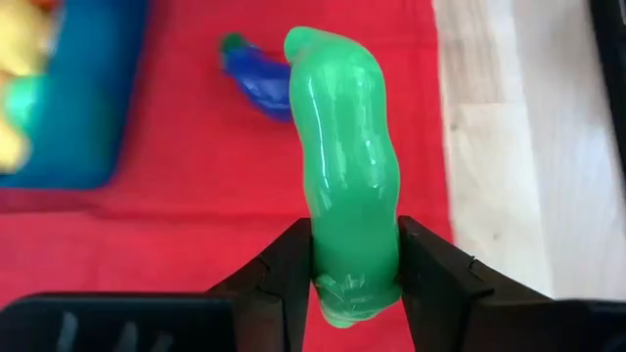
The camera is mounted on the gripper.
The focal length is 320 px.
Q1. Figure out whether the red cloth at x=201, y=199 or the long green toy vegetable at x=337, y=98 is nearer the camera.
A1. long green toy vegetable

